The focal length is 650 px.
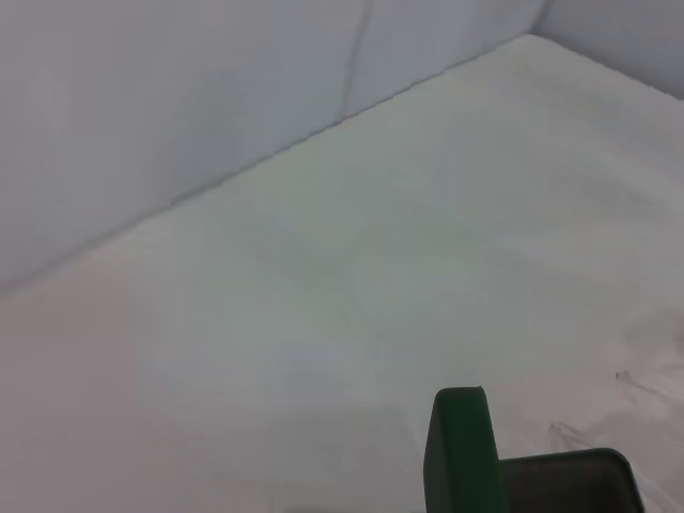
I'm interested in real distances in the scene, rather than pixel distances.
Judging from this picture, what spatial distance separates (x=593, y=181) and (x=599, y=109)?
145 mm

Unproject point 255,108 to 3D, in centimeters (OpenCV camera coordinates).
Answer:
(-5.3, -10.1, 43.7)

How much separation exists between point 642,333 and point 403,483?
0.688 ft

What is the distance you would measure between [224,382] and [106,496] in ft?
0.258

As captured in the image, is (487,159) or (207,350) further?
(487,159)

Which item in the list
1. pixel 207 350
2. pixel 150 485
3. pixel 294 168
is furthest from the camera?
pixel 294 168

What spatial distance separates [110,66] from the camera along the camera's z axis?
0.319 metres

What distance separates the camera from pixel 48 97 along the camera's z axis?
30.3cm

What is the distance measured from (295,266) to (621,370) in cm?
20.9

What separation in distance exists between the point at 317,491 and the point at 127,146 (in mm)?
209

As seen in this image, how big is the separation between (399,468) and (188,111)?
23.2cm

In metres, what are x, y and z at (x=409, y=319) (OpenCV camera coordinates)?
(0.046, 0.036, 0.397)

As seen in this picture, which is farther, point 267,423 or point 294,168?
point 294,168

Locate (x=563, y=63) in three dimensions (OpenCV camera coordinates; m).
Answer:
(0.257, -0.221, 0.738)

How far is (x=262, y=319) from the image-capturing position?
37.5 centimetres

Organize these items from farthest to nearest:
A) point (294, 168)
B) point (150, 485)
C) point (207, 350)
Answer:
point (294, 168) → point (207, 350) → point (150, 485)

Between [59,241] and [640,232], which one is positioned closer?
[59,241]

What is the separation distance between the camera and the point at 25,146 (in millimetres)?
308

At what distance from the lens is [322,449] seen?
321mm

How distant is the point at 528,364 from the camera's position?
38.8 cm

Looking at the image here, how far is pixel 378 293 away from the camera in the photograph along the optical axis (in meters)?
0.408

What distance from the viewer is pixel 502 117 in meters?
0.615

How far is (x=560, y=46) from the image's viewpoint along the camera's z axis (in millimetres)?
771
